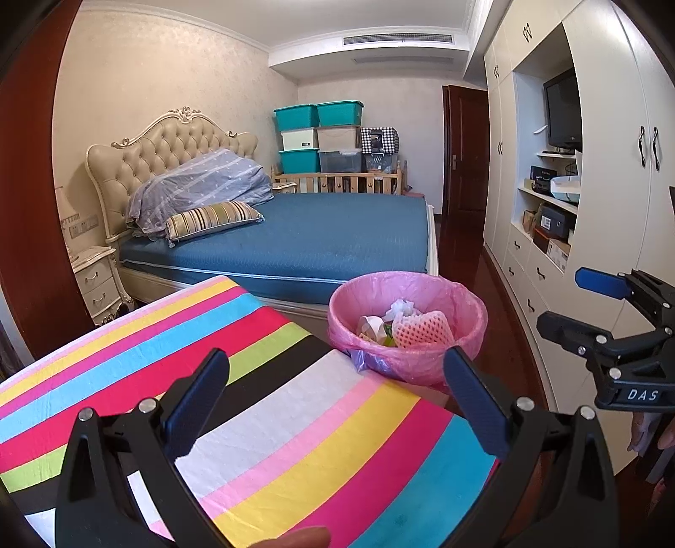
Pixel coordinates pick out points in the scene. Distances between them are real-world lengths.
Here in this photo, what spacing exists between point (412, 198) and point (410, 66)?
256.8 centimetres

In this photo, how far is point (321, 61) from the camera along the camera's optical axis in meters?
2.755

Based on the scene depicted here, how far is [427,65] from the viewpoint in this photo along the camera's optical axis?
2.675 m

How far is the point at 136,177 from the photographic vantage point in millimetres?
1423

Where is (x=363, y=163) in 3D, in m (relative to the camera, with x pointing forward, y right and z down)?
(3.049, 0.320, -1.437)

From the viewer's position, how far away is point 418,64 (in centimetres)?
267.5

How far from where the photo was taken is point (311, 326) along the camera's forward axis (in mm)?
992

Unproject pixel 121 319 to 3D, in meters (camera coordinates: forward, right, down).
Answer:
(0.372, -0.420, 0.080)

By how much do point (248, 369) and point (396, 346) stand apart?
10.15 inches

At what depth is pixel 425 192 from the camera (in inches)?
145.77

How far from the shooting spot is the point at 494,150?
2.061 metres

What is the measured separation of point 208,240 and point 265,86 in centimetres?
295.9

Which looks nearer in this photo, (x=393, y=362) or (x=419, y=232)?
(x=393, y=362)

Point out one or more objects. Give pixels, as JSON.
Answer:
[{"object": "wardrobe", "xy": [611, 126]}]

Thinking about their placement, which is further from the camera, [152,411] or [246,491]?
[246,491]

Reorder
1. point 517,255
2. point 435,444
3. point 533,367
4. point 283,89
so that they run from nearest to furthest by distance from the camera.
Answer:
point 435,444 < point 533,367 < point 517,255 < point 283,89

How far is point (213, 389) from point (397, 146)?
3.399 metres

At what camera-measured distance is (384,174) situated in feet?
9.723
